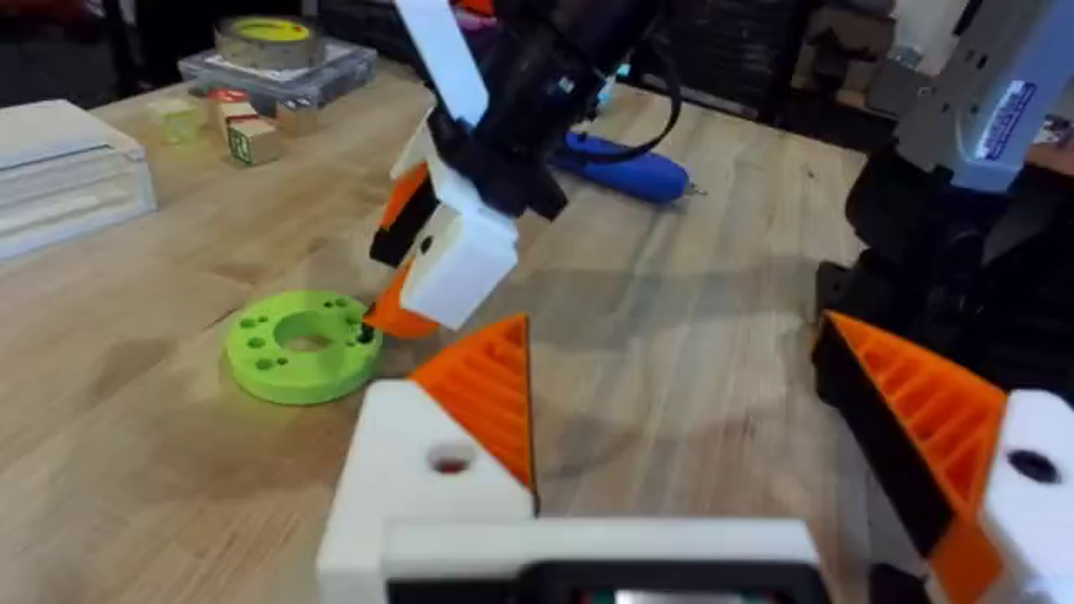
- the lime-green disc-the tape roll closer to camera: The lime-green disc.
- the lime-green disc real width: 9 cm.
